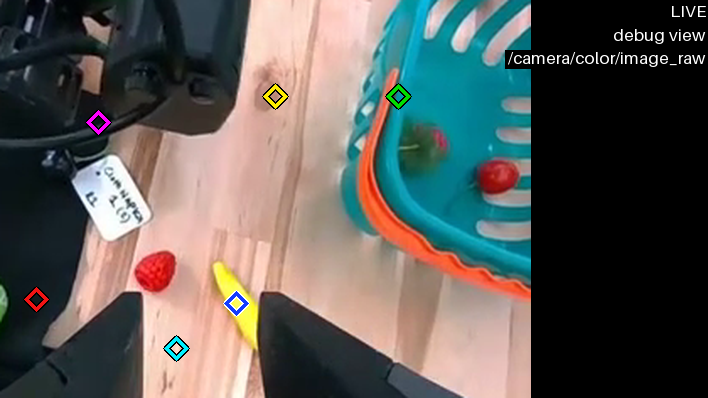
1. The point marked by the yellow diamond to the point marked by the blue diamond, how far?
About 15.4 centimetres.
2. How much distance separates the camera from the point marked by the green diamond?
Roughly 31.1 centimetres from the viewpoint.
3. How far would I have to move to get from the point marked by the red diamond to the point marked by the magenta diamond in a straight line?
That's roughly 12.2 centimetres.
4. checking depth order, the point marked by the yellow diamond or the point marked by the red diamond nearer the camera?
The point marked by the red diamond, it seems.
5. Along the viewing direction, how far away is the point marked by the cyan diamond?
That's 33.6 centimetres.
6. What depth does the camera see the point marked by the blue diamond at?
I'd estimate 34.4 centimetres.
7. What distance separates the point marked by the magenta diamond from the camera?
Roughly 35.0 centimetres.
